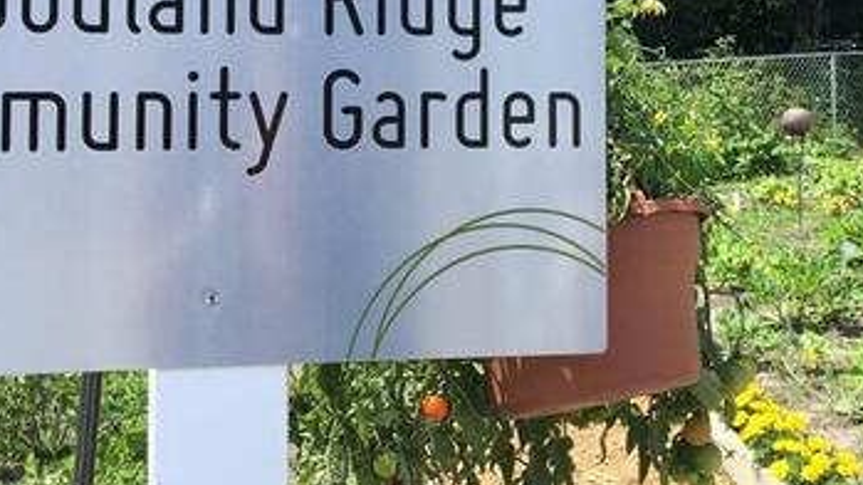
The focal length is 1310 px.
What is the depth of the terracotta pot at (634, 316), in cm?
139.0
